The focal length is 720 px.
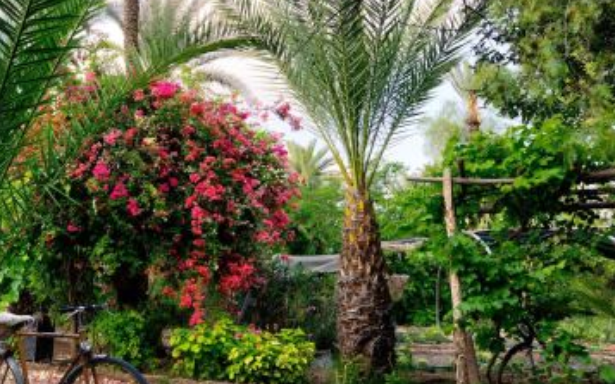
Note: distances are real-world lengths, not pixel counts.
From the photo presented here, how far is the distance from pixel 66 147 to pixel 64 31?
88cm

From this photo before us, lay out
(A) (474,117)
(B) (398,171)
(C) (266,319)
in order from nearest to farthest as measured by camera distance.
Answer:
1. (C) (266,319)
2. (A) (474,117)
3. (B) (398,171)

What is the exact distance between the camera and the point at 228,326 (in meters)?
8.00

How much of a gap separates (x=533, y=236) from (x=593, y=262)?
135 centimetres

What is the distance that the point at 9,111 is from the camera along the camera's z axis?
10.8ft

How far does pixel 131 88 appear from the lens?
4.33m

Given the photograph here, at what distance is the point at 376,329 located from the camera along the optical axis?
7.74m

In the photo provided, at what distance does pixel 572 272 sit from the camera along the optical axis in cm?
637

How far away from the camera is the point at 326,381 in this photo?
7.79m

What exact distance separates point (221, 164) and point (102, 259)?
1649 mm

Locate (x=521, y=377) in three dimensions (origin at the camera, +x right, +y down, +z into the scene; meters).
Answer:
(2.16, 1.89, 7.89)

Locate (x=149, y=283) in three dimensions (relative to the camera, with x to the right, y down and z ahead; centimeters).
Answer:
(-199, 114, 903)

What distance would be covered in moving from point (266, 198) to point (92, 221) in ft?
6.59

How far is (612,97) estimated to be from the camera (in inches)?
480

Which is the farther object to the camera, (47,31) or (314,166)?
(314,166)

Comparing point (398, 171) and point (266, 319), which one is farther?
point (398, 171)

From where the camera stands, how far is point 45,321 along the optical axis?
8.55 metres

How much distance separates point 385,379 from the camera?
748 cm

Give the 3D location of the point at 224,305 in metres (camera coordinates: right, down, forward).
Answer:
(-1.01, 1.37, 8.85)

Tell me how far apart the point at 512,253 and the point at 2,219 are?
165 inches

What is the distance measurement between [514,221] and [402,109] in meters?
1.88

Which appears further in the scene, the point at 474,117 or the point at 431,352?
the point at 474,117

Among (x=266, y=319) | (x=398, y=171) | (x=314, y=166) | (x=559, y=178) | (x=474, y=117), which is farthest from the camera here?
(x=314, y=166)
